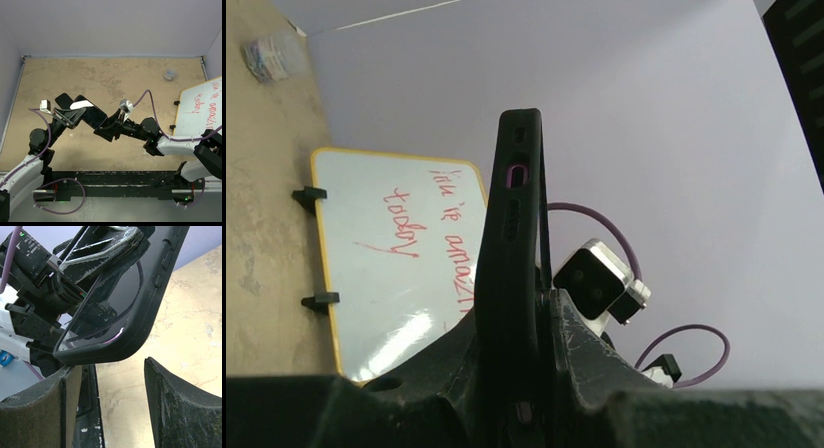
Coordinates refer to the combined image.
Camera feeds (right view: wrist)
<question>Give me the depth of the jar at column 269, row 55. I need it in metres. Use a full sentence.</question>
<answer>The camera sees the jar at column 269, row 55 at a depth of 0.553 m.</answer>
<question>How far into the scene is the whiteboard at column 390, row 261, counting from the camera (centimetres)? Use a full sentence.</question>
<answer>Seen from the camera, the whiteboard at column 390, row 261 lies at a depth of 61.1 cm.</answer>
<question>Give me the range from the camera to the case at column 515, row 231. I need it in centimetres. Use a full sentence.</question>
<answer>From the lens, the case at column 515, row 231 is about 9.6 cm away.</answer>
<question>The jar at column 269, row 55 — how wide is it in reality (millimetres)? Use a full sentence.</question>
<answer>A grasp on the jar at column 269, row 55 requires a jaw opening of about 79 mm.</answer>
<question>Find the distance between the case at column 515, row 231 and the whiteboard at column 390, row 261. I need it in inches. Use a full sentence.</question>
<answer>The 3D distance between the case at column 515, row 231 and the whiteboard at column 390, row 261 comes to 22.1 in.</answer>
